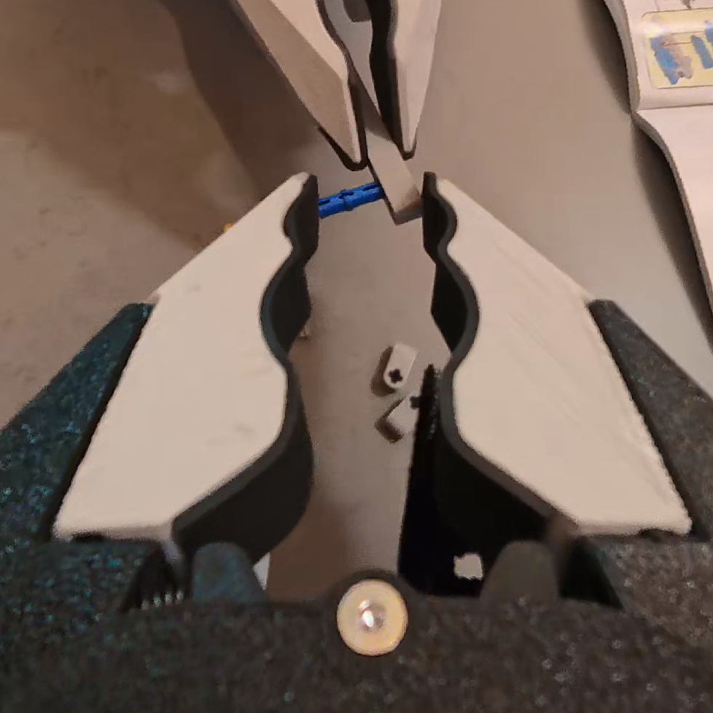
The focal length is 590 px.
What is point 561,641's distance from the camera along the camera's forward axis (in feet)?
0.180

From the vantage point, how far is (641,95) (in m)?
0.216

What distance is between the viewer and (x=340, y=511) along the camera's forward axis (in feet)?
0.638

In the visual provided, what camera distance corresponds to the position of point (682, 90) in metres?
0.218

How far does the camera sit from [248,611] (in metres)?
0.058

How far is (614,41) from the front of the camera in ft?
0.754

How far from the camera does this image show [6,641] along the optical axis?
6.1 centimetres

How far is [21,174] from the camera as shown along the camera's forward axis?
21.0 centimetres

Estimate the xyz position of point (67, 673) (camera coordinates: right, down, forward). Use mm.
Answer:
(-23, 25, 55)

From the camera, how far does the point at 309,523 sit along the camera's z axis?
0.194 metres
